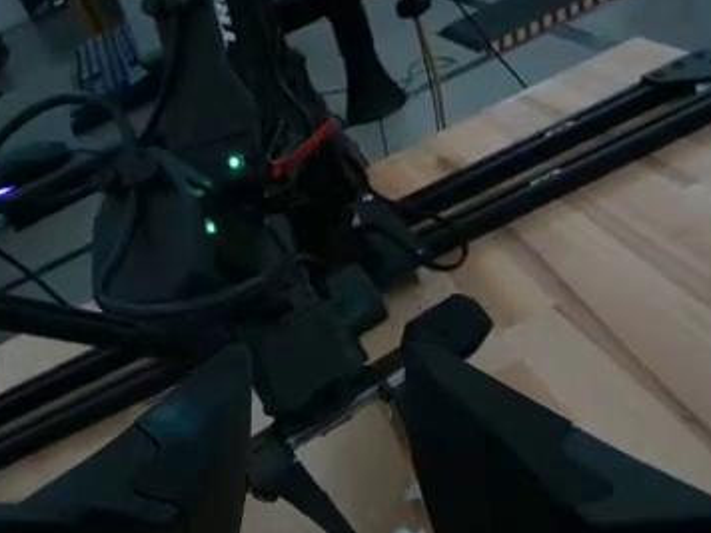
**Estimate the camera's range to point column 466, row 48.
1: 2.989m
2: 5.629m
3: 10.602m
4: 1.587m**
1

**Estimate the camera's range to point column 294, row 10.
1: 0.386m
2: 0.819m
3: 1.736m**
2

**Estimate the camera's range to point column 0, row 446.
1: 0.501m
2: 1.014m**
1

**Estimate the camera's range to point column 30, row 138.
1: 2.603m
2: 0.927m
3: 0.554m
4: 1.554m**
2

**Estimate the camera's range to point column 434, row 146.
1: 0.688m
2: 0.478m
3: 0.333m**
1

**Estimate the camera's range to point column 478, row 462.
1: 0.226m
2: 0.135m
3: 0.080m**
3

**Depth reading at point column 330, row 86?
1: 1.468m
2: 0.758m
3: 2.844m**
3

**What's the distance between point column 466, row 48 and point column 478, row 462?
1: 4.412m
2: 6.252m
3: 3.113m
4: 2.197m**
3

